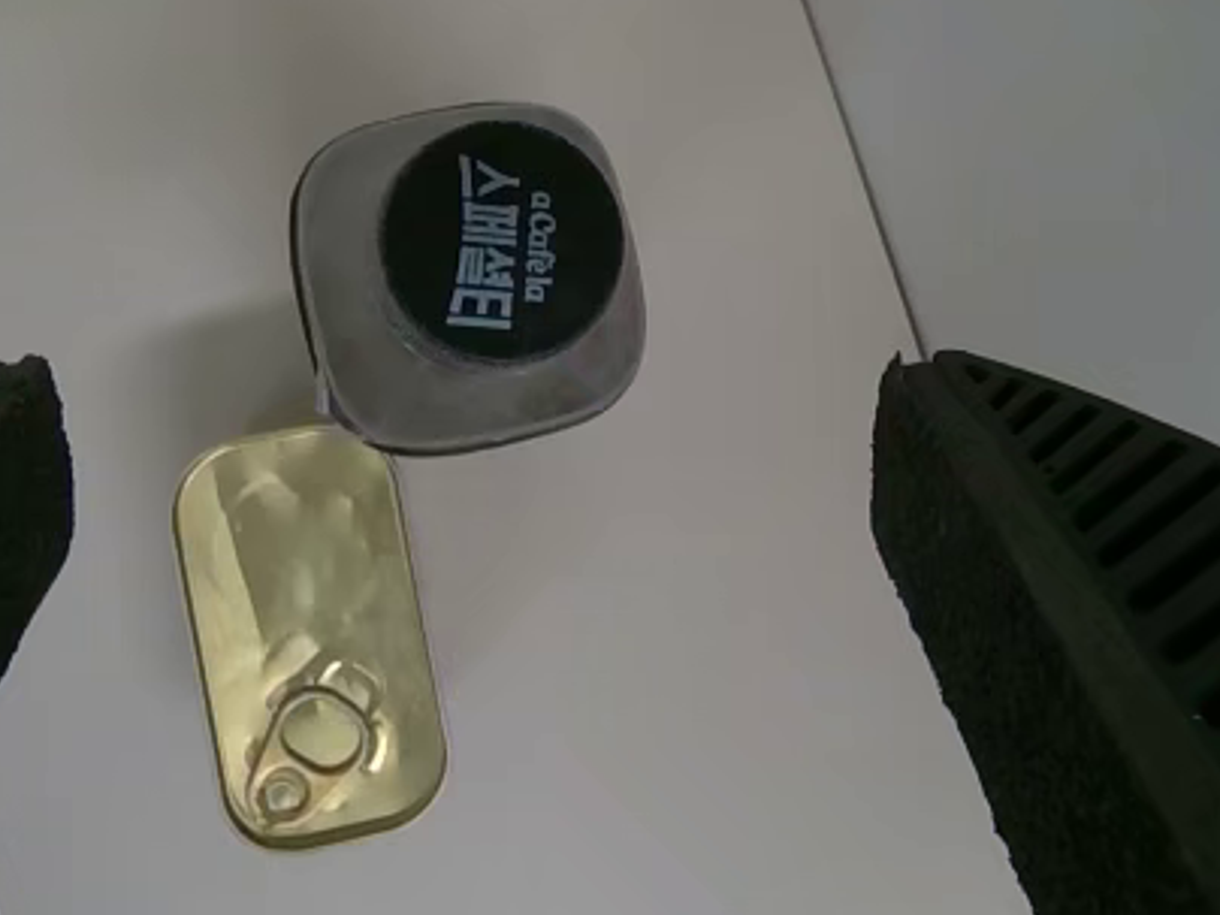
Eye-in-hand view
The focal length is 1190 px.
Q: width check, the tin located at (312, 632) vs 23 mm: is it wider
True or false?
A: True.
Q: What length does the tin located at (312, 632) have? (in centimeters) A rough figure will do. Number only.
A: 10
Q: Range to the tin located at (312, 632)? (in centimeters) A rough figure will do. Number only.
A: 29
